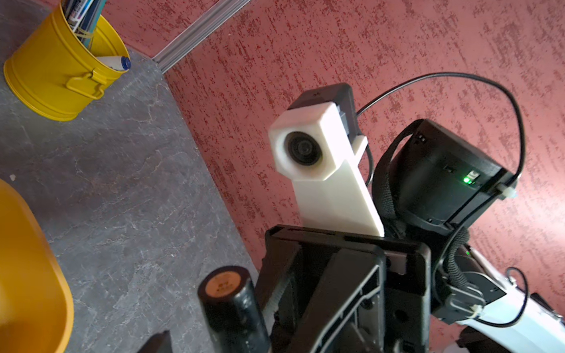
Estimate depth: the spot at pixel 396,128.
684 mm.
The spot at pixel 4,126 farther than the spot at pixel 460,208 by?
74 mm.
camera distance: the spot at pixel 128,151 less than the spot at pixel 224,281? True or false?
False.
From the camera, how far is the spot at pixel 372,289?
132 mm.
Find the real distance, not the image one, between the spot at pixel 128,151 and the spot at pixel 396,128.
591 mm.
